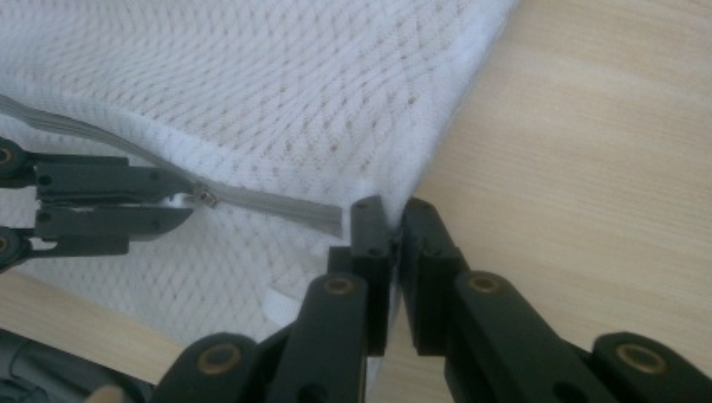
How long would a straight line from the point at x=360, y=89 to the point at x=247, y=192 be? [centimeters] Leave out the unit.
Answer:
6.2
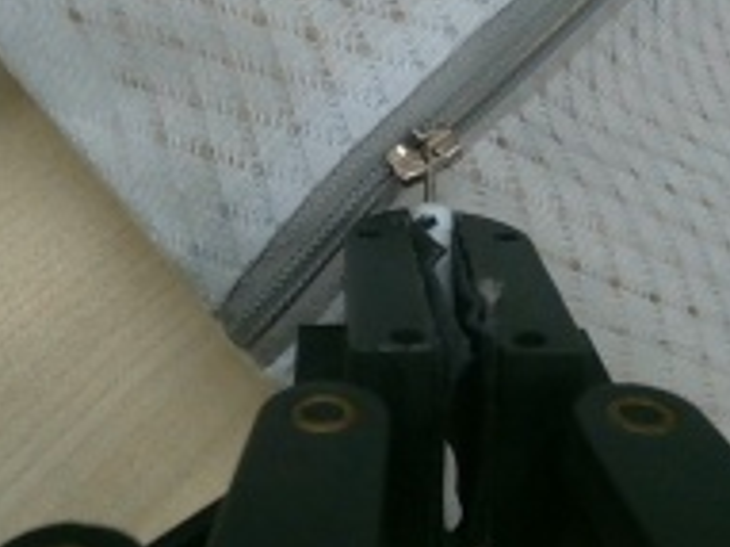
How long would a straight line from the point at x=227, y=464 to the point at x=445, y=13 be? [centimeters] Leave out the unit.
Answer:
8.1
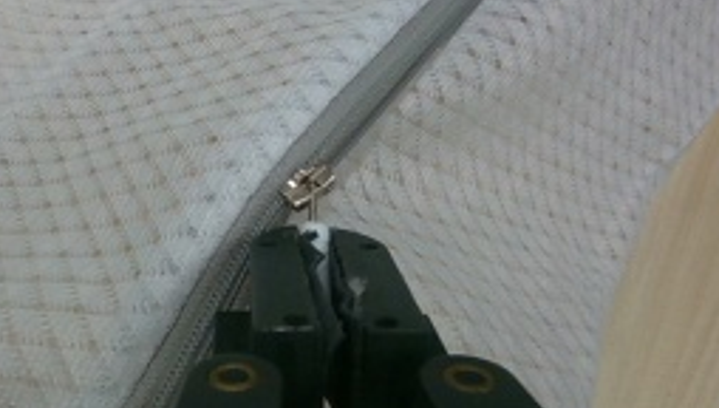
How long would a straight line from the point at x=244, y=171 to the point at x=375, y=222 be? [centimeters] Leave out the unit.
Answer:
4.1
